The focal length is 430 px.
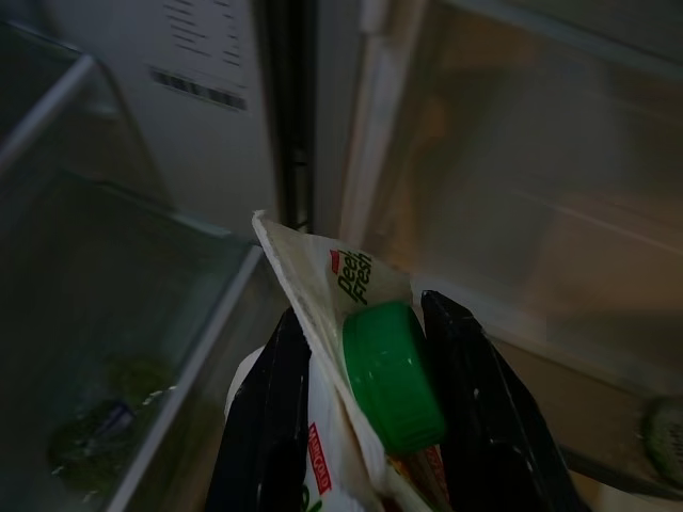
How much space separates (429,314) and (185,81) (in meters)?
0.321

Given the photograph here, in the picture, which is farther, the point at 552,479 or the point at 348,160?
the point at 348,160

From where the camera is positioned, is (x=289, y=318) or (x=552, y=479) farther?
(x=289, y=318)

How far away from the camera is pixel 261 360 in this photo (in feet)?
0.254

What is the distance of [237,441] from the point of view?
0.065 metres

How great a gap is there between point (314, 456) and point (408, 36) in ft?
0.795

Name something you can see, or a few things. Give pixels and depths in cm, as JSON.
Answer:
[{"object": "juice carton", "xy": [352, 364], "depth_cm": 7.3}]

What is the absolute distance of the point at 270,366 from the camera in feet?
0.246

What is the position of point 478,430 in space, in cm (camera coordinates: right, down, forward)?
(2.1, 2.7, 6.5)

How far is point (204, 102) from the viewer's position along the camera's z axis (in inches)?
13.74

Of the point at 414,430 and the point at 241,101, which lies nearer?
the point at 414,430

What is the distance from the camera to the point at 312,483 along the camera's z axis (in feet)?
0.223

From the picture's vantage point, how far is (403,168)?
0.349 m

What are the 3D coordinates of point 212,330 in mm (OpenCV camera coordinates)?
(-139, 79, 458)

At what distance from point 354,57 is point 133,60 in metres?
0.179

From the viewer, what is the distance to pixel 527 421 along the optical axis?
6.7 centimetres

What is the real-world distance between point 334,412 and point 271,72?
0.294 metres

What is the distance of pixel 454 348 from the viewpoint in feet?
0.250
